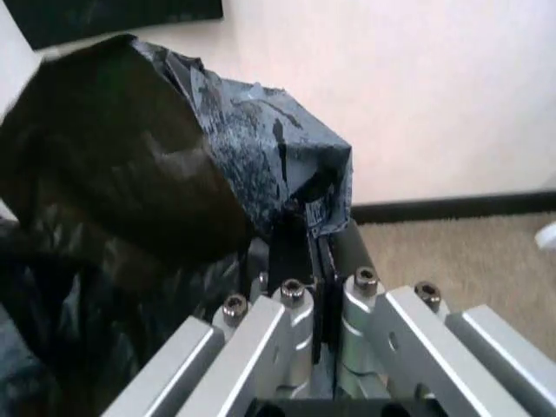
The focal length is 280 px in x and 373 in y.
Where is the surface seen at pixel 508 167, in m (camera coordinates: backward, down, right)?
(-0.573, -0.063, 0.481)

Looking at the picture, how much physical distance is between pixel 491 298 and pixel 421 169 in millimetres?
236

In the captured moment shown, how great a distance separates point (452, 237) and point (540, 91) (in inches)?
10.28

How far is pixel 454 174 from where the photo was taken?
0.590 m

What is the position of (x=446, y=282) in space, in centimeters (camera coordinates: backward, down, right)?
(-59.2, 11.8, 36.3)

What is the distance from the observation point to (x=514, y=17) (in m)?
0.412

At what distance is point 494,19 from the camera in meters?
0.414

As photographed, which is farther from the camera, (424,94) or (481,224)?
(481,224)

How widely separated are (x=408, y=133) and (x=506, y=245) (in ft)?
1.016

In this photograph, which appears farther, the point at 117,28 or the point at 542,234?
the point at 542,234

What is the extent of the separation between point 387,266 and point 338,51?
1.220 ft

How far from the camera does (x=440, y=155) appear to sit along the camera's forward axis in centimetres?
56.3

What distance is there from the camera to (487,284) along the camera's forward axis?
0.574 m

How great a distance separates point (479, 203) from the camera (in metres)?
0.631

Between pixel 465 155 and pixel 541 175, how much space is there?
178 millimetres

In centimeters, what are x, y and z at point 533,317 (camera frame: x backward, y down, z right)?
(-53.0, 15.6, 49.3)

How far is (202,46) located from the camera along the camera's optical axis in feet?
1.492

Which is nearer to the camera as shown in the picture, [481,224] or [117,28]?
[117,28]

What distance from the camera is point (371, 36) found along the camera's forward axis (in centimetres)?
43.6

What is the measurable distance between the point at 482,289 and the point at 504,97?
284 millimetres

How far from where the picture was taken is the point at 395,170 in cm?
59.0
